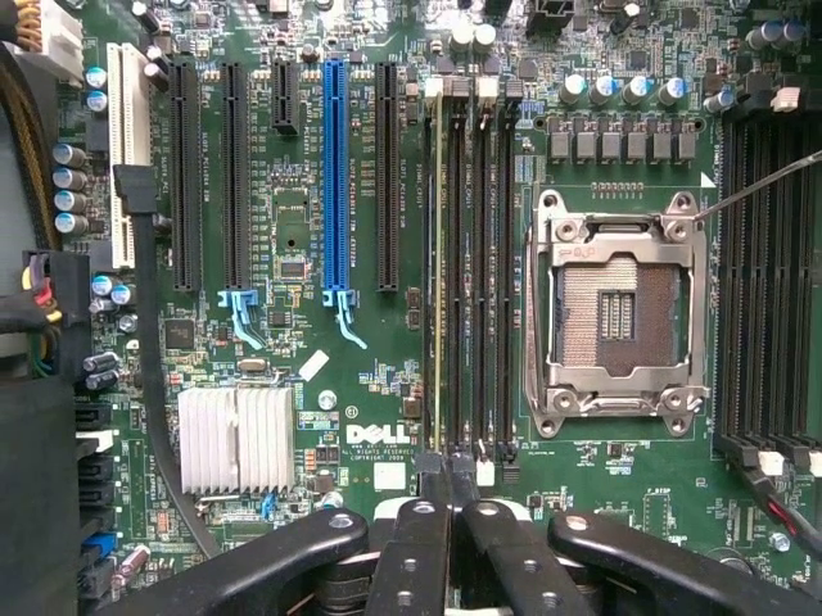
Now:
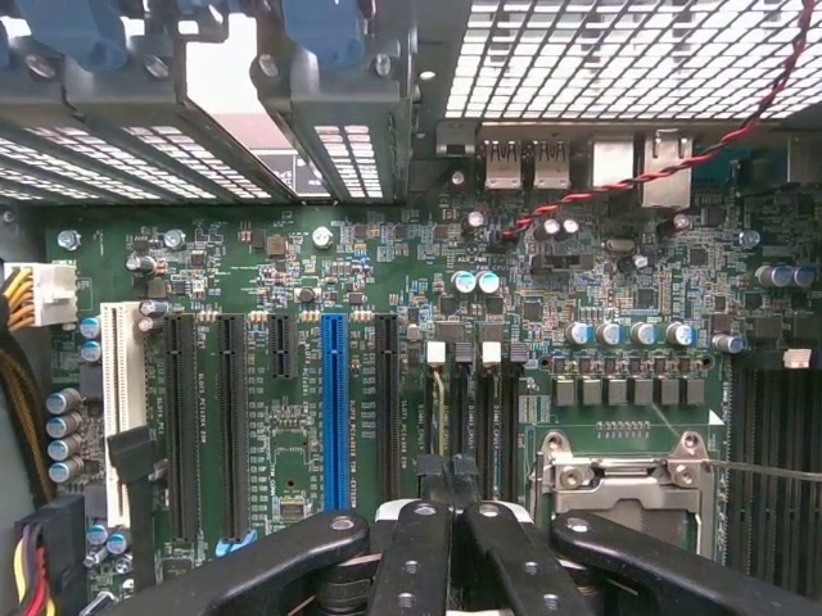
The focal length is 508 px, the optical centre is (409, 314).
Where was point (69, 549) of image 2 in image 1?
[74, 294]
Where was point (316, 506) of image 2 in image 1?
[316, 265]
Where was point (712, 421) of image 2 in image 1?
[704, 184]
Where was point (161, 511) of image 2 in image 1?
[164, 270]
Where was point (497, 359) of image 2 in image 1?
[494, 96]
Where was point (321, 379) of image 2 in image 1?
[322, 135]
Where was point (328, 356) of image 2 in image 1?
[329, 104]
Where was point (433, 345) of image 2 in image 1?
[430, 81]
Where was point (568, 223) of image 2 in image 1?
out of view
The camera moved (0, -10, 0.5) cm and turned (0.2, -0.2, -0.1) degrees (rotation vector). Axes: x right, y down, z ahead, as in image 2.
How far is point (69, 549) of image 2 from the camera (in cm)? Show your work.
Same point in image 1: (74, 294)
Lens distortion: small
With the camera's turn undone = (74, 294) rotated by (-0.2, 0.2, 0.1) degrees = (77, 295)
Parallax in y = 295 − 549 = -254 px
Pixels from centre = 295 − 314 = -19 px
Depth = (focal length × move down − pixels from centre × move ahead) ÷ parallax = (508 × (-10) − (-19) × 0.5) ÷ (-254) = (-5080 − (-9.5)) ÷ (-254) = -5070.5 ÷ (-254) = 20.0 cm
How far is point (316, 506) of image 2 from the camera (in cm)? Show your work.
Same point in image 1: (316, 265)
Lens distortion: small
With the camera's turn undone = (316, 265) rotated by (-0.2, 0.2, 0.1) degrees = (318, 267)
Parallax in y = 267 − 506 = -239 px
Pixels from centre = 267 − 314 = -47 px
Depth = (focal length × move down − pixels from centre × move ahead) ÷ parallax = (508 × (-10) − (-47) × 0.5) ÷ (-239) = (-5080 − (-23.5)) ÷ (-239) = -5056.5 ÷ (-239) = 21.2 cm
